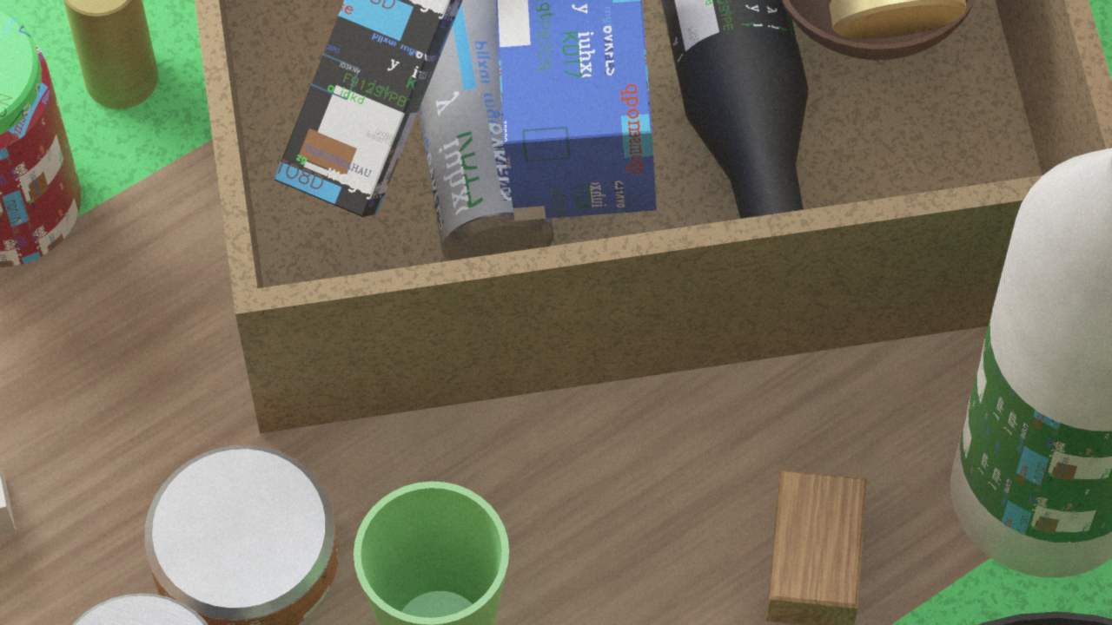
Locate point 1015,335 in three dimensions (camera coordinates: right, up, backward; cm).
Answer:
(18.5, -0.9, -127.1)

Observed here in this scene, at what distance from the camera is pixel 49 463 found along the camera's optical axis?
1.458 meters

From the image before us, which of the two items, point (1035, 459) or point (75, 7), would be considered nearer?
point (1035, 459)

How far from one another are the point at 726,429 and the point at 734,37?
18.6cm

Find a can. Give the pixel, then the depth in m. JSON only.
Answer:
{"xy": [243, 537], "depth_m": 1.402}

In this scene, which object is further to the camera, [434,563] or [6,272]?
[6,272]

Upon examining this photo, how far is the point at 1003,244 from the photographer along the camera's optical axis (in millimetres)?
1417

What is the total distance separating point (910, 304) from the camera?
4.773 ft

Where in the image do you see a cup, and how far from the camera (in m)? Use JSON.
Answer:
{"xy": [432, 556], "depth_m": 1.397}

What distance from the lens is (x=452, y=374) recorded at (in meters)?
1.443

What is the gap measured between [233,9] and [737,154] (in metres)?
0.272

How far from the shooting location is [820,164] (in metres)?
1.526

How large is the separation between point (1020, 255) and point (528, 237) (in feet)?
0.990

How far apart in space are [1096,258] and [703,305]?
0.258 meters

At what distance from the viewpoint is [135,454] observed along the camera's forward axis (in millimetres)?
1460

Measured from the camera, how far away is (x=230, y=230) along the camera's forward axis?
54.21 inches

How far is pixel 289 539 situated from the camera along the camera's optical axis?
1401 millimetres

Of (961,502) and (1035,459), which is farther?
(961,502)

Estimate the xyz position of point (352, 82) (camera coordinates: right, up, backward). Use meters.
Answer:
(-0.091, 0.103, -1.415)
